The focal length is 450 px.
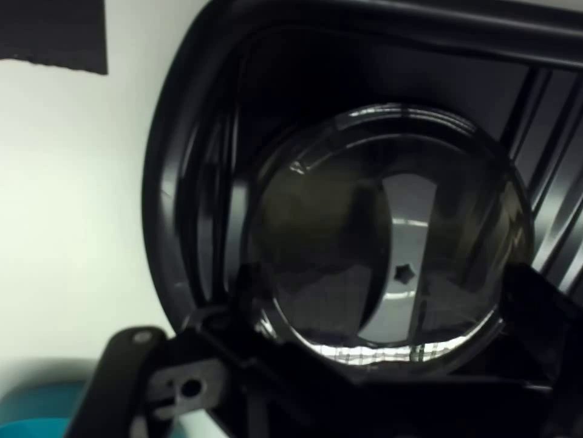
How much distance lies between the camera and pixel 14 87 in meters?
0.156

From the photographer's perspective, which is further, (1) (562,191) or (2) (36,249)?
(2) (36,249)

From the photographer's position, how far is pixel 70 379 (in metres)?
0.231

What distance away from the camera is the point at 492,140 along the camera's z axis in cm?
15.5

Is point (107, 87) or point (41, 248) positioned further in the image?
point (41, 248)

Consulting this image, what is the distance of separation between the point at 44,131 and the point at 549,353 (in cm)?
18.4

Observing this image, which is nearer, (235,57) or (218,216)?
(235,57)

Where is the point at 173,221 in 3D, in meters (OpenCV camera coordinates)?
(-0.039, 0.001, 0.149)

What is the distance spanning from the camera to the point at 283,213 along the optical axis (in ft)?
0.512

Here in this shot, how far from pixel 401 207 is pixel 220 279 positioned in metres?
0.072

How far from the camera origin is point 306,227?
158mm

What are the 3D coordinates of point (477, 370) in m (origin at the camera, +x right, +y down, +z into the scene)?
(0.080, 0.066, 0.193)

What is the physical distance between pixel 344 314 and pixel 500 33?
10.5cm

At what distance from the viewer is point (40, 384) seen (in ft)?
0.758

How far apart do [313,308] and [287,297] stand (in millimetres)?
11

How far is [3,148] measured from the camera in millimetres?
167

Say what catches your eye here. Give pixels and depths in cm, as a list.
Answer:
- lid (315, 225): 15.8 cm
- tray (160, 182): 14.2 cm

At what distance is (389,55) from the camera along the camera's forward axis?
14.5 centimetres
